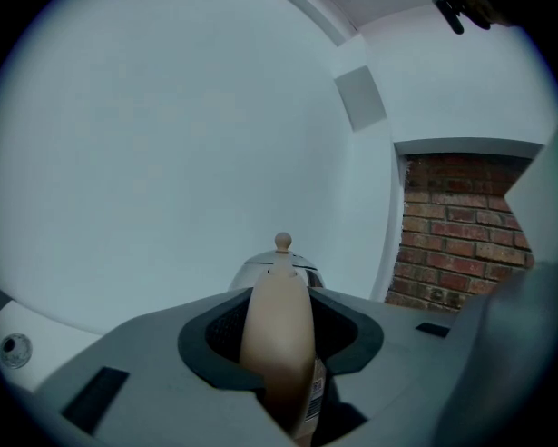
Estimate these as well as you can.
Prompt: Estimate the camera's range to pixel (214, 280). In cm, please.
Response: 19.9

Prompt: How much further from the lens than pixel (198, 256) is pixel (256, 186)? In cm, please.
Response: 4.7

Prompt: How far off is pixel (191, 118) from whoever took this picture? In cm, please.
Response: 14.5

